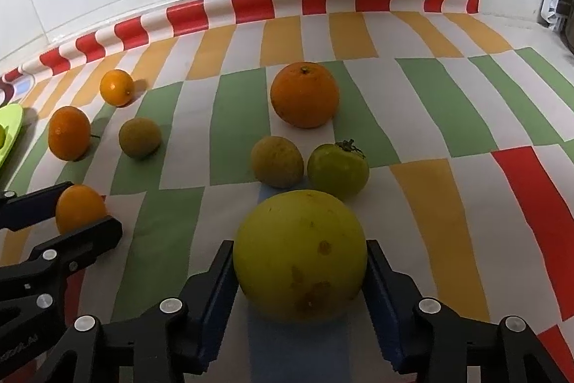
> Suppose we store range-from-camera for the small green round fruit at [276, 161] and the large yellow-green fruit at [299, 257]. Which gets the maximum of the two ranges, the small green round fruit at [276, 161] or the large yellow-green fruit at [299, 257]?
the small green round fruit
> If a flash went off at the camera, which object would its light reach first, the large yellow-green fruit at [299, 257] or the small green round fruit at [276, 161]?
the large yellow-green fruit
